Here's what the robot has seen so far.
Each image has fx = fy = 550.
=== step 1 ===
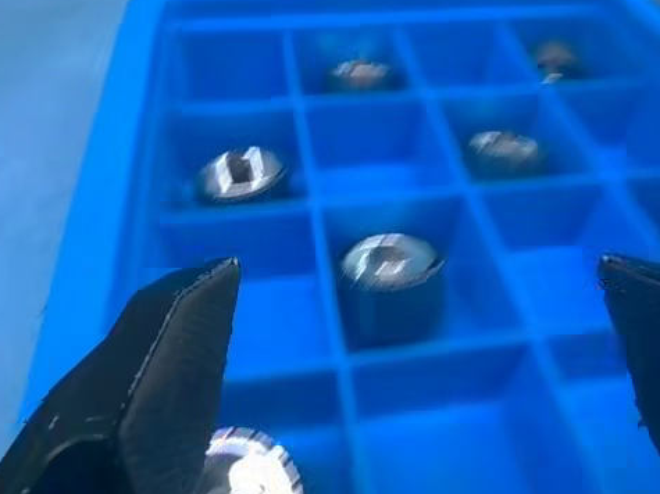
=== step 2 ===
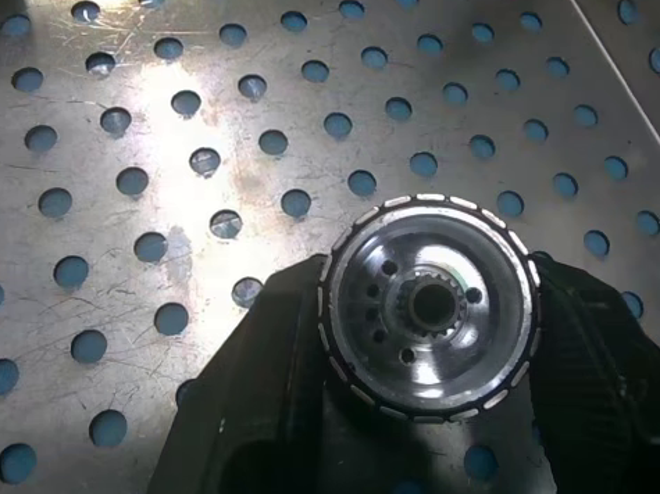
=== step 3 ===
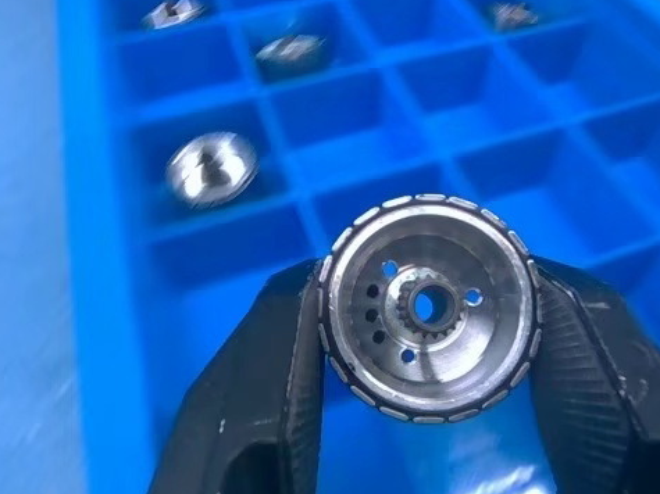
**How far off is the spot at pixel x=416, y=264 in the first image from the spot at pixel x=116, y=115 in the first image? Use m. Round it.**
approx. 0.12 m

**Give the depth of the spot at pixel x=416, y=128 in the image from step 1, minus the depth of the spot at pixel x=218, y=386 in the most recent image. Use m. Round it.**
0.16 m

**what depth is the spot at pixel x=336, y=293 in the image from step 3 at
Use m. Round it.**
approx. 0.09 m

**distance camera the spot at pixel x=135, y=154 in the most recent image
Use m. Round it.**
approx. 0.20 m

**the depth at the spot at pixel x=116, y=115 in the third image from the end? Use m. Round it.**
approx. 0.19 m

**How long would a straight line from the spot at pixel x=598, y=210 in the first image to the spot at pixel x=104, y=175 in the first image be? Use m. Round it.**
approx. 0.17 m

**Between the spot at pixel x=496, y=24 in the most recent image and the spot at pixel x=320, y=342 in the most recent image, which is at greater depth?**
the spot at pixel x=496, y=24 in the most recent image

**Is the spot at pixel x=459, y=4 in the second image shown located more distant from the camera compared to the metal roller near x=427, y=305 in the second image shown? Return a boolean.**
true

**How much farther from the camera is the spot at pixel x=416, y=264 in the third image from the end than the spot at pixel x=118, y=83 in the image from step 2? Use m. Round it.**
0.06 m

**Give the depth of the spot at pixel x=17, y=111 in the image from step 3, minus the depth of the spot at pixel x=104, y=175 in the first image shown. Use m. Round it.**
0.10 m

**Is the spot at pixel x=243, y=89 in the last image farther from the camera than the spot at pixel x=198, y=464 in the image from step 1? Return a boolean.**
true

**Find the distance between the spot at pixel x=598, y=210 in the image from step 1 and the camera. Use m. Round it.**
approx. 0.19 m

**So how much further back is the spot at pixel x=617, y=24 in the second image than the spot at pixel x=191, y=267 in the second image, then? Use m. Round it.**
approx. 0.02 m

